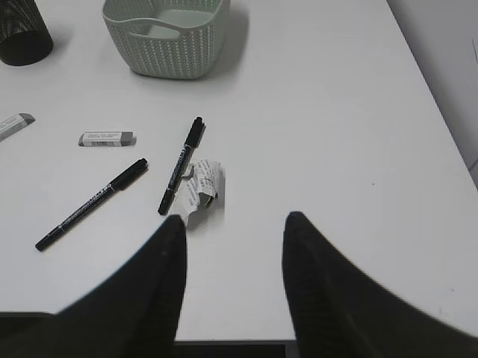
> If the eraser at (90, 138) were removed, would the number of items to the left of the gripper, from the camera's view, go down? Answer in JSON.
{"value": "yes"}
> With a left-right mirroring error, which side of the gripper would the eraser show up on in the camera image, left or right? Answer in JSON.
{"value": "right"}
